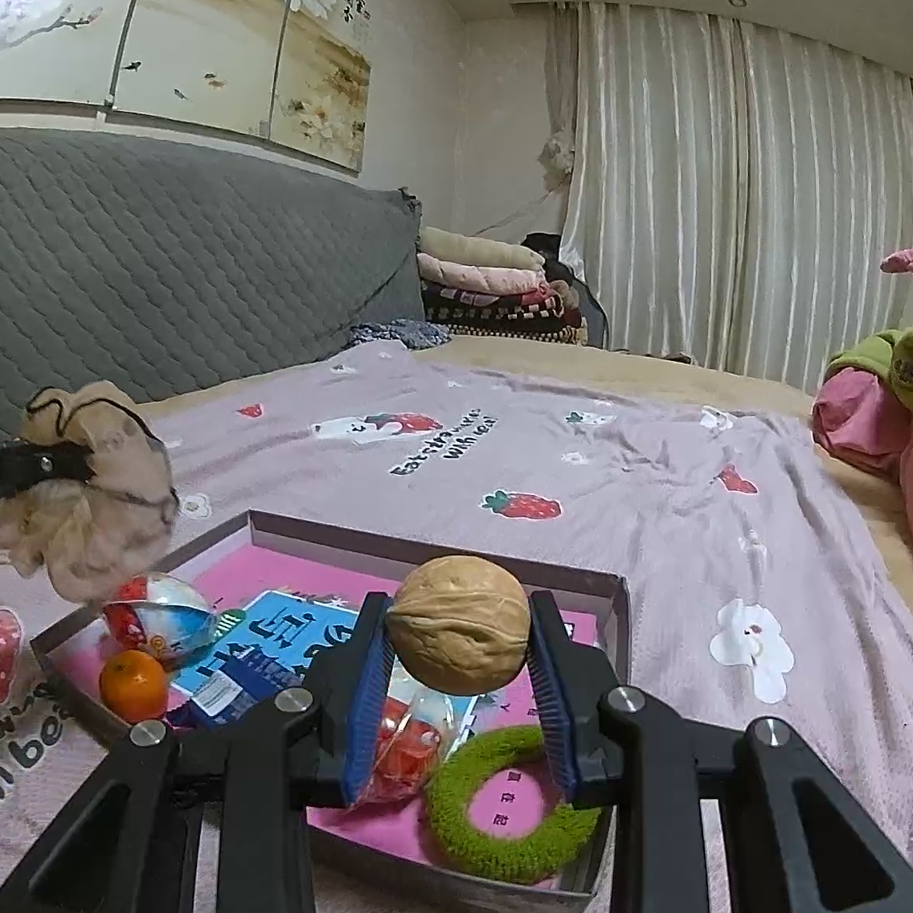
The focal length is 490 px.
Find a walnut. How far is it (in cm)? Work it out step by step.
Pixel: (460, 624)
Endpoints: (386, 619), (529, 632)
Apparent size = √((529 − 386)² + (632 − 619)²) = 144 px
Physical size ≈ 3.1 cm
Depth = focal length × physical size / apparent size = 490 × 3.1 / 144 = 10.5 cm
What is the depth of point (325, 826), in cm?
15.9
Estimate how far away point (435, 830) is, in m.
0.15
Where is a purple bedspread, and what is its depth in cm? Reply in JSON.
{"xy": [669, 472], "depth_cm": 56.7}
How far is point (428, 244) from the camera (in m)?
1.84
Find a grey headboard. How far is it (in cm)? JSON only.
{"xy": [106, 271], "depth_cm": 66.1}
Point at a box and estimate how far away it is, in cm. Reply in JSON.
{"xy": [360, 571], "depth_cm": 35.8}
